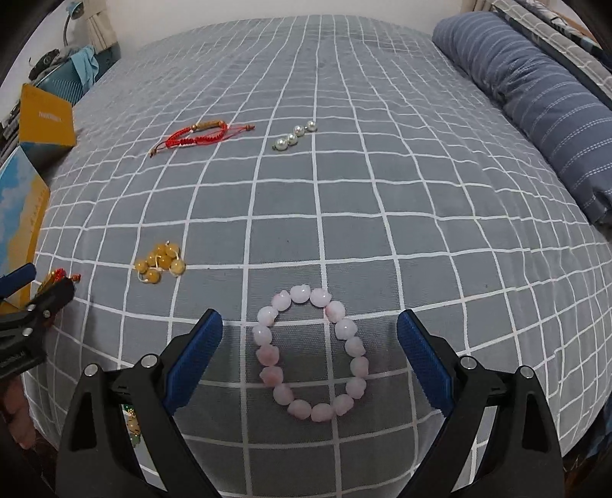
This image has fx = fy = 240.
I want the depth gap: how far behind the spot at (175, 331) is the spot at (371, 153)?
Options: 8.2 centimeters | 4.1 centimeters
8.2 centimeters
I'd like the distance from the camera to the spot at (459, 163).
Options: 9.6 centimeters | 44.5 centimeters | 4.5 centimeters | 20.7 centimeters
20.7 centimeters
Depth reading at the spot at (229, 265)?
Options: 9.4 centimeters | 14.5 centimeters
14.5 centimeters
Please report the distance between the lens and the spot at (319, 197).
Options: 76.7 centimeters | 36.6 centimeters | 8.3 centimeters | 17.5 centimeters
17.5 centimeters
Say whether the spot at (137, 289) is located less than 6 centimeters from the camera that shot this.
Options: Yes | No
No
Length of the straight line joining the spot at (459, 163) and the spot at (171, 235)?
Options: 28.3 centimeters | 13.0 centimeters
28.3 centimeters
